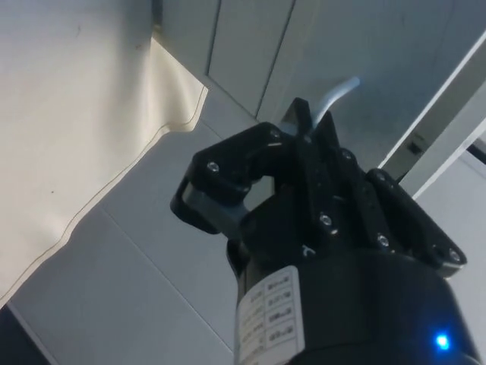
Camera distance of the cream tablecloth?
20.8 inches
